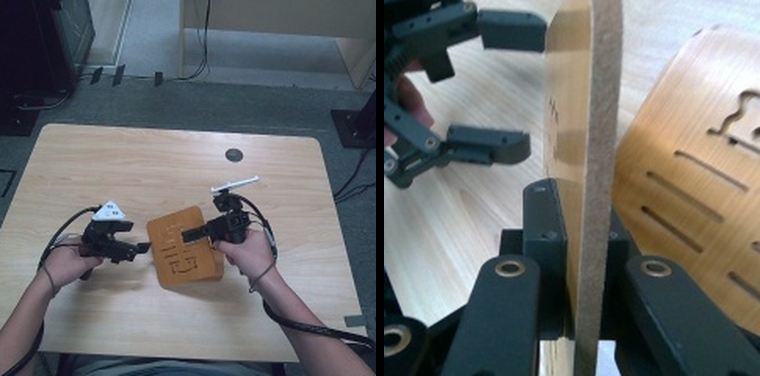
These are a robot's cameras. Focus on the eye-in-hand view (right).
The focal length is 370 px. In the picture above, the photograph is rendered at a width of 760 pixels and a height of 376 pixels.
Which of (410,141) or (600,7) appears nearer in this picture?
(600,7)

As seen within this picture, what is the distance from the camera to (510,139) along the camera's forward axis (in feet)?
0.57

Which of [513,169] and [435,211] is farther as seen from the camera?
[435,211]

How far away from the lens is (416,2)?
0.20 meters

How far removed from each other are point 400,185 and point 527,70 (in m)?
0.13

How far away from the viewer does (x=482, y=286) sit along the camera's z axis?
0.216 feet

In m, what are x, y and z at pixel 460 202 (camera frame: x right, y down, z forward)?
(-0.090, 0.012, 0.290)

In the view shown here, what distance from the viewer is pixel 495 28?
20.8 centimetres

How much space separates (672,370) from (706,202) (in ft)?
0.39

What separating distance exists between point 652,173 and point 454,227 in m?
0.18

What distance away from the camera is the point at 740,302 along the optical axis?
0.485ft

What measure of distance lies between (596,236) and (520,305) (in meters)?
0.02

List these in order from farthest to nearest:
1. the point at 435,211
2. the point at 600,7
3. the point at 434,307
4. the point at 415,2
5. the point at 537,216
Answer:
the point at 435,211, the point at 434,307, the point at 415,2, the point at 537,216, the point at 600,7

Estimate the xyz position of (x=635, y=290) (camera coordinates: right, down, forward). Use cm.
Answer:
(1.1, 1.9, 6.9)

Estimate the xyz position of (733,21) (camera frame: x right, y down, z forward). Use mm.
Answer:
(74, -77, 179)

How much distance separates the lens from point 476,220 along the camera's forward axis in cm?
27.4

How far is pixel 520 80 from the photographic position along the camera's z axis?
271 mm

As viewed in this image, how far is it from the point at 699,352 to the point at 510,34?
0.664 ft

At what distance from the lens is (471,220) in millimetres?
278

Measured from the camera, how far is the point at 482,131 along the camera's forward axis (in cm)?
17.7

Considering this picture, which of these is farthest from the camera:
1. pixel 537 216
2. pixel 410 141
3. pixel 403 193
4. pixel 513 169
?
pixel 403 193

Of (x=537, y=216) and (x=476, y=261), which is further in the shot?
(x=476, y=261)

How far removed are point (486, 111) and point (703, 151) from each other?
183 mm
